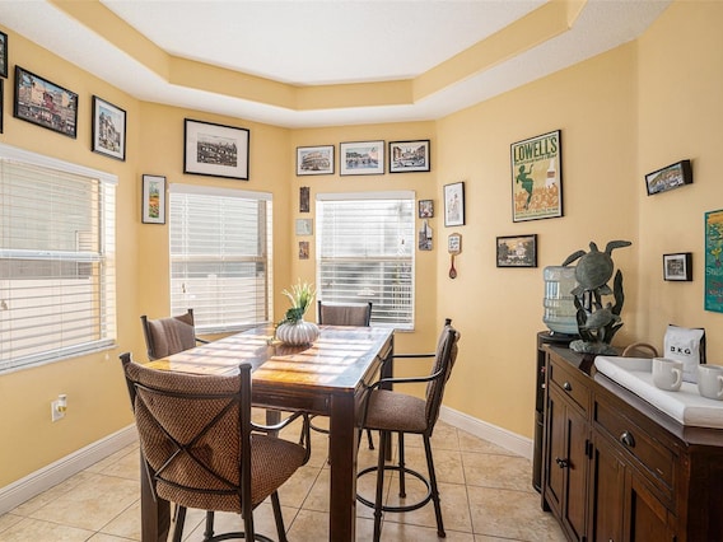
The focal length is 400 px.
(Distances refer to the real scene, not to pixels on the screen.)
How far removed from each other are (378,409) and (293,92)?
272 cm

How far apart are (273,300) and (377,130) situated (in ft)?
6.29

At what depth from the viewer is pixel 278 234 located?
3914 mm

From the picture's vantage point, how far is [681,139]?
79.0 inches

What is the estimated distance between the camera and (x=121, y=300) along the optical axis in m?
3.05

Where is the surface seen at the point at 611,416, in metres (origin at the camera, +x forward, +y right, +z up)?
(1.50, 0.90, -0.53)

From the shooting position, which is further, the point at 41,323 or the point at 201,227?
the point at 201,227

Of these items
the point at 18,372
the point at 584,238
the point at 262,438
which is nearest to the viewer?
the point at 262,438

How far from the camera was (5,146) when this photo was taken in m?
2.15

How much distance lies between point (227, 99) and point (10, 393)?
8.20 feet

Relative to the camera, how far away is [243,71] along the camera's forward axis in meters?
3.20

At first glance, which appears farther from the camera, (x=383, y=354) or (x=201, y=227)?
(x=201, y=227)

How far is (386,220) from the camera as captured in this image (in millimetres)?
3882

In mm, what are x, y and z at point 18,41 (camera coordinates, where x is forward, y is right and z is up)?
(2231, -1979, 1325)

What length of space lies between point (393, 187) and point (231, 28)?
1858 mm

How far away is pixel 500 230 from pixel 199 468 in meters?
2.66

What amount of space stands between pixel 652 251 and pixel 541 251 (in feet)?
2.40

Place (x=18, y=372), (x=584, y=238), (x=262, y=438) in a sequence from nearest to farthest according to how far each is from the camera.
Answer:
(x=262, y=438) → (x=18, y=372) → (x=584, y=238)

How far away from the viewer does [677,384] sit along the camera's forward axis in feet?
4.30

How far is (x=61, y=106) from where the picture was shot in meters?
2.51

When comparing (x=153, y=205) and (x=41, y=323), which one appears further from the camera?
(x=153, y=205)

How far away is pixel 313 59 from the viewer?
9.88 ft

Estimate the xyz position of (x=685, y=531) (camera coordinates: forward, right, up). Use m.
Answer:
(1.05, 0.81, -0.65)
